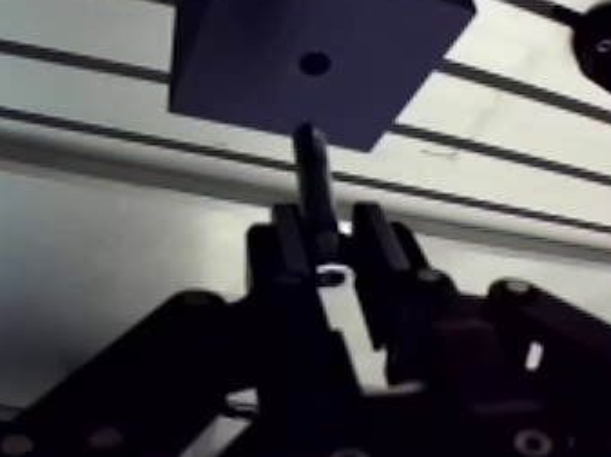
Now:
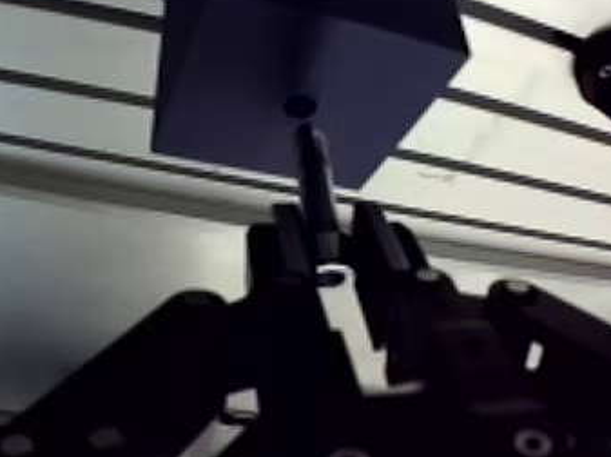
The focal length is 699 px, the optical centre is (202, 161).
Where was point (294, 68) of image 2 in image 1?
[308, 23]
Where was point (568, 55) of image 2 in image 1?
[567, 30]
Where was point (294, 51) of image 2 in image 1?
[309, 7]
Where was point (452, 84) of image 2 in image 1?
[453, 55]
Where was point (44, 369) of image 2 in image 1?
[47, 359]
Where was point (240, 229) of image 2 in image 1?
[244, 213]
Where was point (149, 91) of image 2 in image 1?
[163, 65]
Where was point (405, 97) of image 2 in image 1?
[409, 62]
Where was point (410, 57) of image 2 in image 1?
[417, 19]
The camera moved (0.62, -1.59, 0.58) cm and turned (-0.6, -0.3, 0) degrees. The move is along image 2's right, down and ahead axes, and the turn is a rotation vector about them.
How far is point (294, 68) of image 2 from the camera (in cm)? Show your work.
Same point in image 1: (308, 23)
Lens distortion: small
Without the rotation = (308, 23) rotated by (0.6, 0.3, 0) degrees = (312, 15)
Disparity in y = 15 - 68 = -53 px
Pixels from centre = 15 - 161 = -146 px
Depth = (focal length · move down - pixels from centre · move ahead) / disparity = (699 · (-1.59) - (-146) · 0.58) / (-53) = (-1111.41 - (-84.68)) / (-53) = -1026.73 / (-53) = 19.4 cm
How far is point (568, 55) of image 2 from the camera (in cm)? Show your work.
Same point in image 1: (567, 30)
Lens distortion: too large to triangulate
Depth ≈ 27.2 cm
